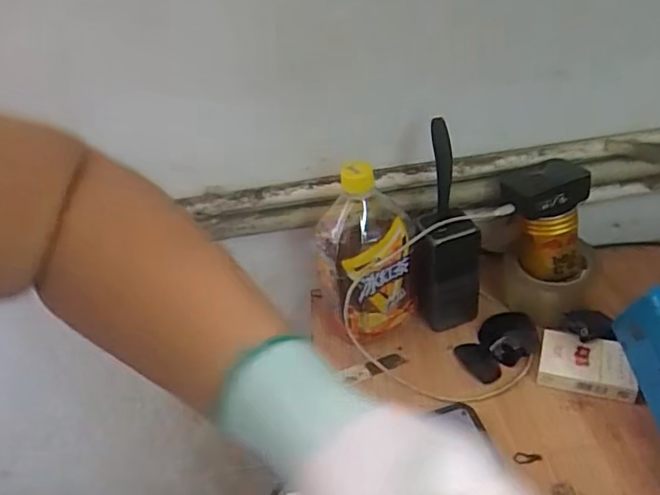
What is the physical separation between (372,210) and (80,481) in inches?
28.60

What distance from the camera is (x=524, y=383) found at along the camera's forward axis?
1.803ft

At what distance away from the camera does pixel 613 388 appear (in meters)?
0.513

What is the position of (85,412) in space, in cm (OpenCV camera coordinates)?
(-36.1, 24.5, 86.2)

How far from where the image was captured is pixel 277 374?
26.9cm

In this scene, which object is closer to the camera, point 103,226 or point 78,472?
point 103,226

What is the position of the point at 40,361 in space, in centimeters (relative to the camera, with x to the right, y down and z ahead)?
(-38.0, 15.0, 77.3)

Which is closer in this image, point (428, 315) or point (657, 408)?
point (657, 408)

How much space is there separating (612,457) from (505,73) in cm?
37.7

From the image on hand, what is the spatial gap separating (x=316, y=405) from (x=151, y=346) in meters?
0.122

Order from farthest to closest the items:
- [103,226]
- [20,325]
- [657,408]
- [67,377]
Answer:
[67,377]
[20,325]
[657,408]
[103,226]

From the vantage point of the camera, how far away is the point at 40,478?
3.123 feet

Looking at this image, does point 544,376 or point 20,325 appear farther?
point 20,325

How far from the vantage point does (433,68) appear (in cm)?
52.6

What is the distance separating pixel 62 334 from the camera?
2.409ft

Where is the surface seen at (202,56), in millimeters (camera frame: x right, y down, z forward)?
(-120, -181, 543)

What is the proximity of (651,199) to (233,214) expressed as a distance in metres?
0.493

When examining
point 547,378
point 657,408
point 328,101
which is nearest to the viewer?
point 657,408

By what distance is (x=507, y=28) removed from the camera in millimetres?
463

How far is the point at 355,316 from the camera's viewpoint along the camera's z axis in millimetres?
571

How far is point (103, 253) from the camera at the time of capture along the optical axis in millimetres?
316

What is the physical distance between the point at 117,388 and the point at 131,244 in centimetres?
58.6

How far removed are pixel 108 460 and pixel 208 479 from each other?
17.1 centimetres
